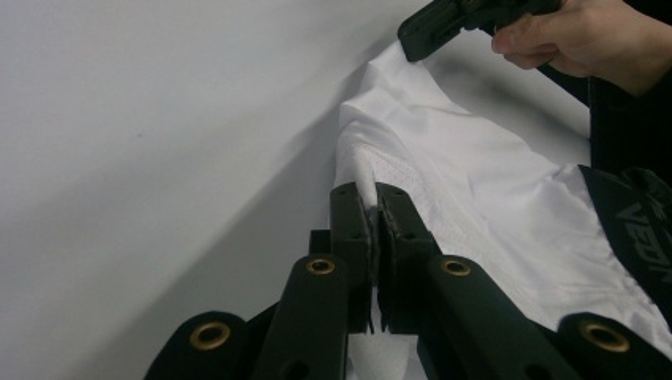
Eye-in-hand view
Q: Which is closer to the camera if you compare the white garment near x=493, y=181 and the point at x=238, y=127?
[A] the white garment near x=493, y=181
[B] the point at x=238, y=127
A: B
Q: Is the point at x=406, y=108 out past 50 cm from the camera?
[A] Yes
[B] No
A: B
